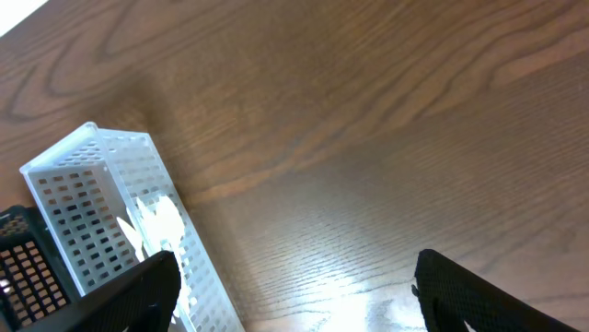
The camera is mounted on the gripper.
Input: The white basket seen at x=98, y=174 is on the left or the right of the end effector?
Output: left
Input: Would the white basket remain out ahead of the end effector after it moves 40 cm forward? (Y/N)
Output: N
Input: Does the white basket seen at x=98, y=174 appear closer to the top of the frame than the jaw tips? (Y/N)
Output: Y
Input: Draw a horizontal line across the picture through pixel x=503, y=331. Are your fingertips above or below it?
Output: above
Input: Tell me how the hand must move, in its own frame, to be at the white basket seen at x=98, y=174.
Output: 27.2 cm left, 11.4 cm down, 29.8 cm forward
